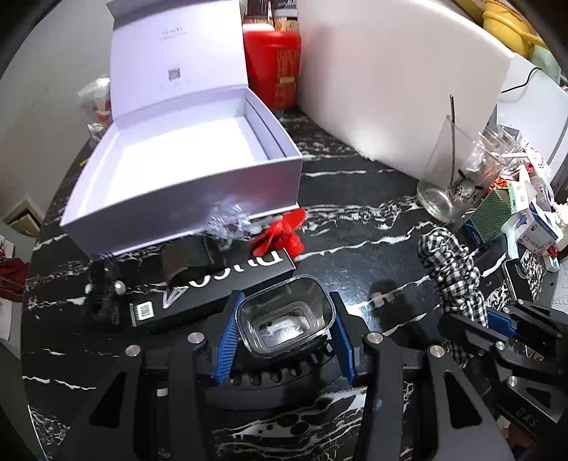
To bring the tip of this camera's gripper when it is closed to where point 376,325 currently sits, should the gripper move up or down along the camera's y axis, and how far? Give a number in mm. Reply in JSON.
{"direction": "down", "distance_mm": 31}

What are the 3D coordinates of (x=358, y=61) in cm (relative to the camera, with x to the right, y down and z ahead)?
(9.4, -22.4, 19.3)

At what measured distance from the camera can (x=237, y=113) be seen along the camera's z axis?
1.006ft

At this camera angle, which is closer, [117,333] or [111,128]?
[117,333]

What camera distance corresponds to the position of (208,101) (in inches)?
10.70

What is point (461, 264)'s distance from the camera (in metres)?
0.09

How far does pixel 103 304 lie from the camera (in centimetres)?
11.9

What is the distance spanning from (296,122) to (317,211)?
197mm

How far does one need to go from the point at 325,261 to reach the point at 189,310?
11.2cm

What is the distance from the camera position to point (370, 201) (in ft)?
0.73

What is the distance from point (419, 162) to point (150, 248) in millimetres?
323

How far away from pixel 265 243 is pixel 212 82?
0.900ft

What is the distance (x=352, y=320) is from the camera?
0.08m

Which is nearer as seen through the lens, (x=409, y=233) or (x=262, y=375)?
(x=262, y=375)

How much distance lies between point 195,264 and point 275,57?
321mm

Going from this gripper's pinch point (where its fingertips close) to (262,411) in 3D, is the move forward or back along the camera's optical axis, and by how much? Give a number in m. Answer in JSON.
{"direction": "back", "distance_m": 0.021}

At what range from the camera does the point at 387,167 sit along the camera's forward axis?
26.4 cm

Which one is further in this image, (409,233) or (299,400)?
(409,233)

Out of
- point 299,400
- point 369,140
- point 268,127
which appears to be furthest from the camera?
point 369,140

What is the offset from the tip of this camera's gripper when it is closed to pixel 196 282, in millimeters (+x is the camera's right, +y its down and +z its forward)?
(-56, -7, 2)

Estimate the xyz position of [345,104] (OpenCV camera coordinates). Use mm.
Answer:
(85, -188, 250)

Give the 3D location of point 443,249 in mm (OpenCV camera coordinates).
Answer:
(88, 5, 96)

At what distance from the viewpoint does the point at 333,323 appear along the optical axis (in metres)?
0.08

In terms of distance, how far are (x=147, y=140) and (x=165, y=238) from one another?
0.707 ft

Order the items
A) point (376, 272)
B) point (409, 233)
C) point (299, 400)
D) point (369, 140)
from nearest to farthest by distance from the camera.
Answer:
point (299, 400) < point (376, 272) < point (409, 233) < point (369, 140)

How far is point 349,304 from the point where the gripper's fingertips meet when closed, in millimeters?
60

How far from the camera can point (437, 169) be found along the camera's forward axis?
0.670ft
